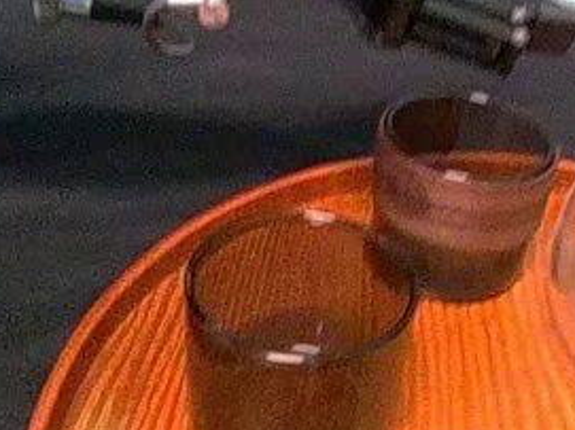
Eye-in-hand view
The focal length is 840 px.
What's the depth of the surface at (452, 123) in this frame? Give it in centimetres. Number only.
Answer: 35.0
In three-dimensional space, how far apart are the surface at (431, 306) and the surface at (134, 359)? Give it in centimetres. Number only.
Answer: 11.3
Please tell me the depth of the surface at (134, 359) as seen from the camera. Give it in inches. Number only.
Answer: 11.6
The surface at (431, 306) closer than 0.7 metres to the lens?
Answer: yes
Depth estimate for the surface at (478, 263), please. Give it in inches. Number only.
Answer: 12.4
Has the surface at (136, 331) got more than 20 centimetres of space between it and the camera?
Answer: yes
